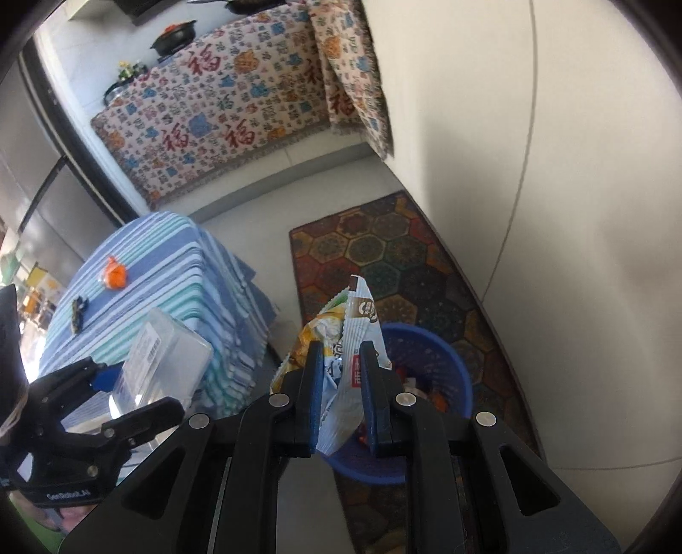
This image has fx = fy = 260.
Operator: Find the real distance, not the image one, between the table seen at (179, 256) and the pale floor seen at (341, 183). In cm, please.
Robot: 88.0
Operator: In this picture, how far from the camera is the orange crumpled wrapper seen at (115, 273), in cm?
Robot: 31.3
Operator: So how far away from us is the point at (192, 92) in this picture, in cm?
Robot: 66.3
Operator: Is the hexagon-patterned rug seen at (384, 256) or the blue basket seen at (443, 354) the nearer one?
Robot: blue basket
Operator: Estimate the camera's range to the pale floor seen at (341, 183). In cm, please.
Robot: 107.5
